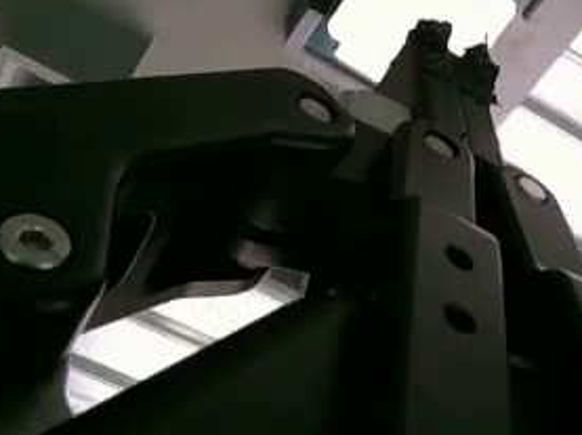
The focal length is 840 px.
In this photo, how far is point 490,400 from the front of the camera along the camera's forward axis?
75 mm

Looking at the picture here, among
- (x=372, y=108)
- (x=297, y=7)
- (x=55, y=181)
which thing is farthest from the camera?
(x=297, y=7)

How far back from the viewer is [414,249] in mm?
90

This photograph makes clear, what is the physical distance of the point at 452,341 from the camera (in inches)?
3.13

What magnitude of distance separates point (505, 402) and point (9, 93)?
61mm

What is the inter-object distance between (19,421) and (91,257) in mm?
15

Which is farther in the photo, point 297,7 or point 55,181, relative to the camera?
point 297,7

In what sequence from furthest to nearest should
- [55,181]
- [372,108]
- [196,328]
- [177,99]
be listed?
1. [196,328]
2. [372,108]
3. [177,99]
4. [55,181]

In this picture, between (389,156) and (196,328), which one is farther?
(196,328)

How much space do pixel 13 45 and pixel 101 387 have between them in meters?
0.184

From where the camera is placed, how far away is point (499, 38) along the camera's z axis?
0.803 ft

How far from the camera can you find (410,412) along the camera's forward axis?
0.227 ft

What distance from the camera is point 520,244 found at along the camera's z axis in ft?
0.367

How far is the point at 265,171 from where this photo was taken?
10.8cm

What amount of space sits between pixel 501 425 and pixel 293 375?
1.9 cm

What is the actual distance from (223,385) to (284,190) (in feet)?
0.135

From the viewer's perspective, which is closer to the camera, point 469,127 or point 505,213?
point 505,213

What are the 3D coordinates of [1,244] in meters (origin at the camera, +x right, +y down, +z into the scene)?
(-0.025, 0.002, 0.075)

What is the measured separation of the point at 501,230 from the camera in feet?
0.386

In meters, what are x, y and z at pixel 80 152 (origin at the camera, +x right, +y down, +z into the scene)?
(-0.022, -0.007, 0.090)

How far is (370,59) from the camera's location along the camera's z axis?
24.0cm

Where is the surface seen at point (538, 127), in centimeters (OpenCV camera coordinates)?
(8.3, -3.0, 27.1)

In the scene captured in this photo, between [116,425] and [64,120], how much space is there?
3.9cm
